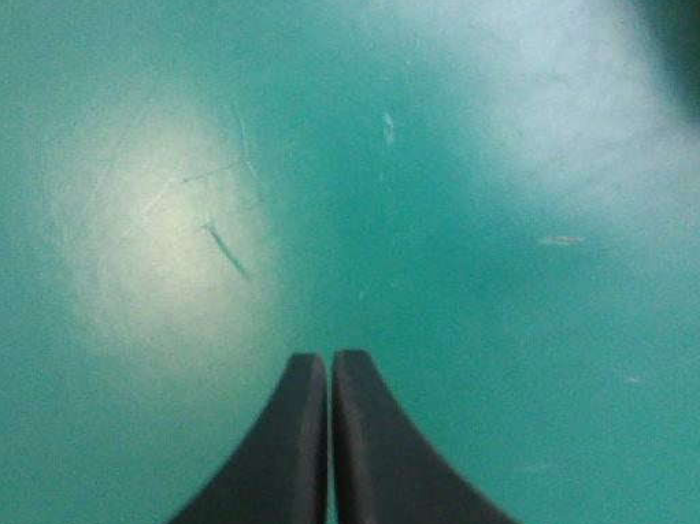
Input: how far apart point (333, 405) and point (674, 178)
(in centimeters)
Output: roughly 10.8cm
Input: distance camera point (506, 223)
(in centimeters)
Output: roughly 17.1cm
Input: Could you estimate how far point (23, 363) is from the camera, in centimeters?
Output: roughly 20.0cm
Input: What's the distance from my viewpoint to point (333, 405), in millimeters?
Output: roughly 101mm
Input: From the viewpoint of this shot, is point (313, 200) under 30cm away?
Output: yes
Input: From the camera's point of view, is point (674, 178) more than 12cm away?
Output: yes
